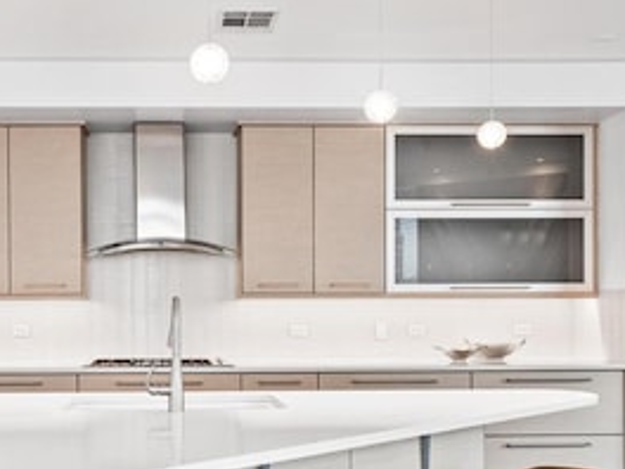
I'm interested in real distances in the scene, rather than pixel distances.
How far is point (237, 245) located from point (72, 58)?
1536 mm

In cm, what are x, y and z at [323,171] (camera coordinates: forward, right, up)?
(522, 4, 38)

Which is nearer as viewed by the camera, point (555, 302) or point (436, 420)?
point (436, 420)

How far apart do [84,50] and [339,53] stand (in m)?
1.42

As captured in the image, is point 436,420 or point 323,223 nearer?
point 436,420

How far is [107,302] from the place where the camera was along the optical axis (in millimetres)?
5245

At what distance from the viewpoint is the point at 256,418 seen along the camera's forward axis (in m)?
2.50

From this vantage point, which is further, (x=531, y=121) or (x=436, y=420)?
(x=531, y=121)

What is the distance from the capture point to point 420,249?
535cm

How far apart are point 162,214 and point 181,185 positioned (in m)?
0.21

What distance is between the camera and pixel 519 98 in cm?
513

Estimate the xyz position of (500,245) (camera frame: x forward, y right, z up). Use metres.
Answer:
(5.45, 1.14, -0.08)

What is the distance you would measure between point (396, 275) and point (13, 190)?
2.43 meters

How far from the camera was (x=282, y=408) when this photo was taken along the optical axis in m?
2.74

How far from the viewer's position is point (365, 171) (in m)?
5.28

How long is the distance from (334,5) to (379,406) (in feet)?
6.74

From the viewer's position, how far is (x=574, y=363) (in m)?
5.09

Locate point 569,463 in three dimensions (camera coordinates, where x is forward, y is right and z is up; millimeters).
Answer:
(4992, 1454, -1332)

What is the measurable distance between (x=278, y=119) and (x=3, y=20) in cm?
180

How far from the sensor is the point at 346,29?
14.5 feet

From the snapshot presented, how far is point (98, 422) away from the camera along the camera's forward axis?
2328 millimetres
